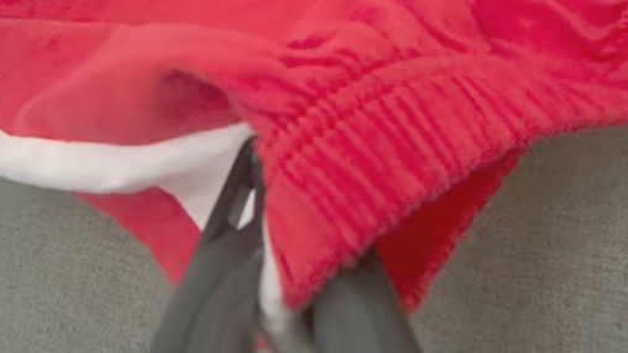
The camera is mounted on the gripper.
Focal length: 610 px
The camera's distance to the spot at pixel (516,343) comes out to 15.1 cm.
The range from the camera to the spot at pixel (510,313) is 15.4 cm.
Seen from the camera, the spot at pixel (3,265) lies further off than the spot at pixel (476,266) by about 10.1 cm.
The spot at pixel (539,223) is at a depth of 16.0 cm.
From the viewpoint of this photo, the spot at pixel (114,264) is 23.0 cm away.
